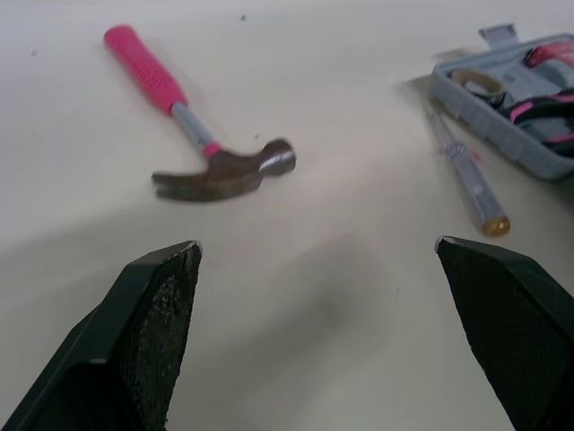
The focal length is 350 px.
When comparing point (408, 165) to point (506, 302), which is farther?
point (408, 165)

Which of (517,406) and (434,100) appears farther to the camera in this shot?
(434,100)

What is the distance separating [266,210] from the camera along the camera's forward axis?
16.8 cm

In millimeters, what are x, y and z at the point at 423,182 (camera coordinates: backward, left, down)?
(-195, -73, -17)

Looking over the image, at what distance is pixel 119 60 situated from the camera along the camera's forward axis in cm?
22.6

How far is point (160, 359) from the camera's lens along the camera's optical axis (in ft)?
0.23

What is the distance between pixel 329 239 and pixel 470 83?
0.18 metres

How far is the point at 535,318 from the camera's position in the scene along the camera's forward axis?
0.211 feet

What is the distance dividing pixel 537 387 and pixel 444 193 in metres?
0.14

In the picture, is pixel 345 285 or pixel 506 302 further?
pixel 345 285

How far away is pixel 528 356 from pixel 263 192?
0.13 m

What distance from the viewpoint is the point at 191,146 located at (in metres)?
0.19

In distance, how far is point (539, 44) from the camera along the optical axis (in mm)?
313

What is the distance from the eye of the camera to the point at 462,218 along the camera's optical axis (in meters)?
0.18

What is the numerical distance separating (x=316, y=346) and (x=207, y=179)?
9.0 centimetres

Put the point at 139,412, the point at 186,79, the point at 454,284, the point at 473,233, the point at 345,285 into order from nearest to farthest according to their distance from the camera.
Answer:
the point at 139,412 < the point at 454,284 < the point at 345,285 < the point at 473,233 < the point at 186,79

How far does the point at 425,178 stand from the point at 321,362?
121 mm

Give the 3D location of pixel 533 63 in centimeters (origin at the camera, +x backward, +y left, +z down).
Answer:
(-30.0, -20.6, -12.8)

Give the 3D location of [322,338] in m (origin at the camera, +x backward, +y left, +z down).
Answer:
(-0.132, -0.012, 0.046)

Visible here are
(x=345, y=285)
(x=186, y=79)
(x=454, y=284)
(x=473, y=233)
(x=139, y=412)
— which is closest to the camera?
(x=139, y=412)

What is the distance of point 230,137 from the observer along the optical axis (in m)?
0.19

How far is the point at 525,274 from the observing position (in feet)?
0.23

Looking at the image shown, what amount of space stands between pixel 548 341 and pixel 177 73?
227mm
